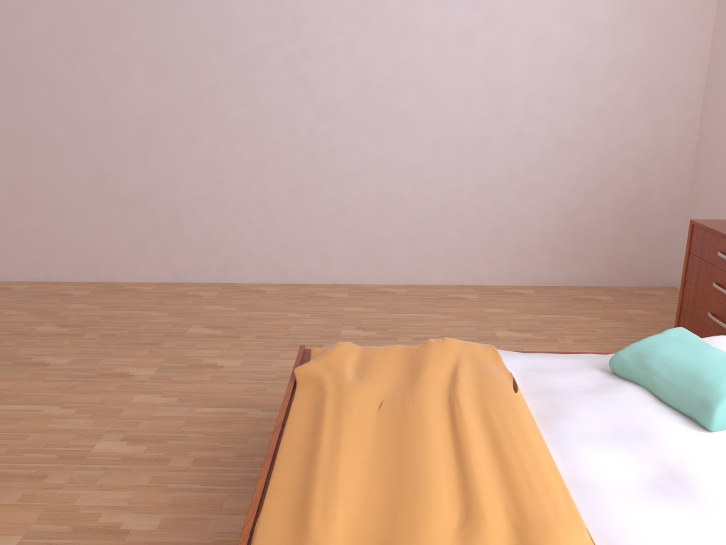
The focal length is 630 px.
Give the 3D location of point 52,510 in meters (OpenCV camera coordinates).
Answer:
(-0.94, 0.72, 1.90)

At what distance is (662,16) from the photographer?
3.63m

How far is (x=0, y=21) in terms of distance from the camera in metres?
3.74

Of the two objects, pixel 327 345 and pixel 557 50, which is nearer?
pixel 327 345

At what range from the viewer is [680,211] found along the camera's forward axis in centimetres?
394

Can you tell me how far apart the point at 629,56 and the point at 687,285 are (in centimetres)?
146

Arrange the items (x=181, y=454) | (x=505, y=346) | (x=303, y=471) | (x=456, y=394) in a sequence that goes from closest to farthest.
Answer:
(x=303, y=471)
(x=456, y=394)
(x=181, y=454)
(x=505, y=346)

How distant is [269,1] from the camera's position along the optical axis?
3668 millimetres

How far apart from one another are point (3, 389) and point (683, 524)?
102 inches

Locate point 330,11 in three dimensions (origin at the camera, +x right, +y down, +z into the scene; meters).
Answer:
(-0.19, -1.52, 3.67)

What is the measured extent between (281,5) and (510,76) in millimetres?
1408

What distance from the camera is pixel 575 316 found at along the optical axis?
3.54 metres

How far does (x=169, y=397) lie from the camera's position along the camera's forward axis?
2.61m

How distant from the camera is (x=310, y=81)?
149 inches

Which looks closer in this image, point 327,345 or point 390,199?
point 327,345

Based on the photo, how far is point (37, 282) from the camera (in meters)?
4.16

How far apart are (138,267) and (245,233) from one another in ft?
2.49

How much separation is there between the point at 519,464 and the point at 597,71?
2.93 meters

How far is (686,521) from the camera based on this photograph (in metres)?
1.39

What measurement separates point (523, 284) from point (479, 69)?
1.38 meters

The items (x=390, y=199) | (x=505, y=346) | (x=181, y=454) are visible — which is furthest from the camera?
(x=390, y=199)

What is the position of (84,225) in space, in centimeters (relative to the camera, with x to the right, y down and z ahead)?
(-181, -31, 407)
